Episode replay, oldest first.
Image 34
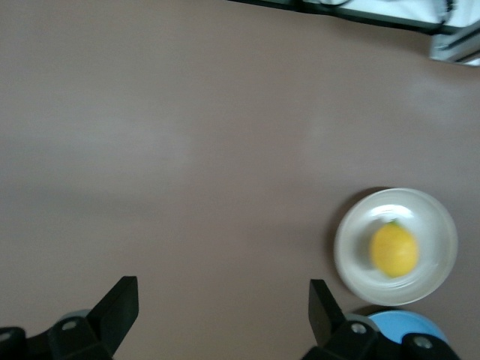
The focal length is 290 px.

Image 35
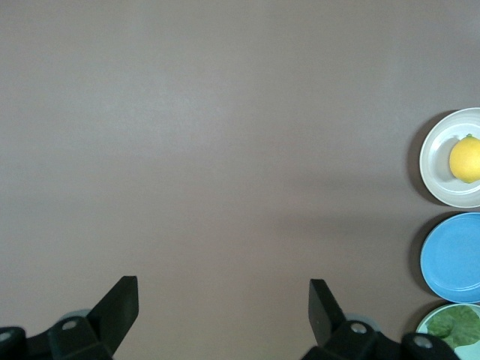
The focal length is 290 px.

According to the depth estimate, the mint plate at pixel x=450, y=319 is 24.3 inches from the camera.
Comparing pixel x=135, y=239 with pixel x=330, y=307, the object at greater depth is pixel x=135, y=239.
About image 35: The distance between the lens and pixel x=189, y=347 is 25.7 inches.
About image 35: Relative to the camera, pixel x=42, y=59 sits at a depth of 23.1 inches.
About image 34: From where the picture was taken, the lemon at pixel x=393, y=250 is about 17.1 inches away.
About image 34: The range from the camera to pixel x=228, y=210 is 19.2 inches.
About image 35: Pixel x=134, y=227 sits 24.6 inches from the camera.
